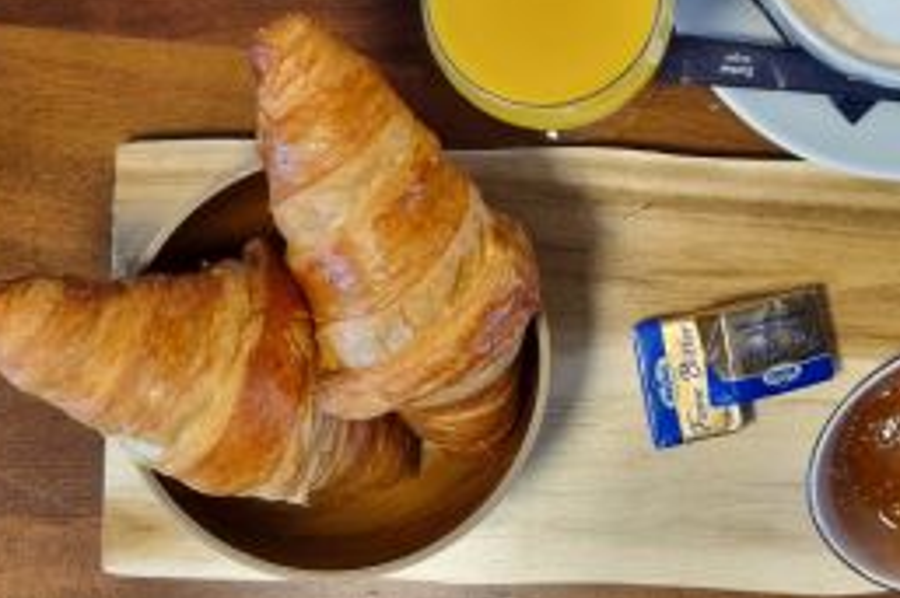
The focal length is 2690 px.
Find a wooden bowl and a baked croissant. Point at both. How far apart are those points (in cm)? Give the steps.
Wooden bowl: pixel (351, 515), depth ≈ 86.1 cm
Baked croissant: pixel (190, 375), depth ≈ 78.9 cm
Difference across the image ≈ 6.5 cm
Depth difference = 86.1 - 78.9 = 7.2 cm
Distance = √(difference across the image² + depth difference²) = √(6.5² + 7.2²) = 9.7 cm
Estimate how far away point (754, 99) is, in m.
0.869
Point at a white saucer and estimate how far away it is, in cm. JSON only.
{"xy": [733, 15], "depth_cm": 88.3}
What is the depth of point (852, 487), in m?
0.868
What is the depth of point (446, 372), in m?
0.811
